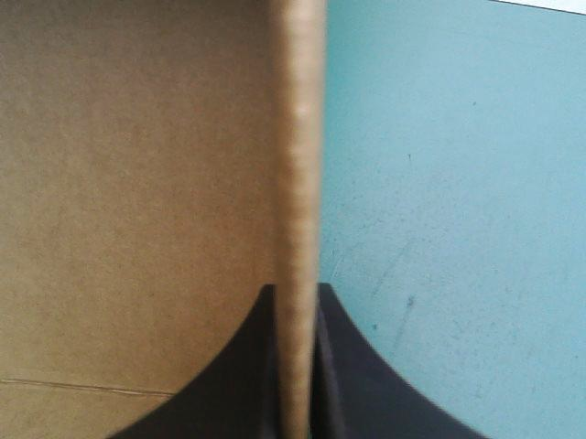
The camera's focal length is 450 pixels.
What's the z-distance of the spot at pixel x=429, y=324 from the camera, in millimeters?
roughly 392 mm
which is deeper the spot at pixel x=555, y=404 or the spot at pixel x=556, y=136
the spot at pixel x=556, y=136
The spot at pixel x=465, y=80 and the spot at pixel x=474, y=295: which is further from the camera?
the spot at pixel x=465, y=80
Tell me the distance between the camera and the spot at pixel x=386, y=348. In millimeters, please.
roughly 390 mm
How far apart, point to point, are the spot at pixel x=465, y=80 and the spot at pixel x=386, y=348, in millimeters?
roughly 286 mm
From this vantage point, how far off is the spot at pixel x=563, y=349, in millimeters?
roughly 369 mm
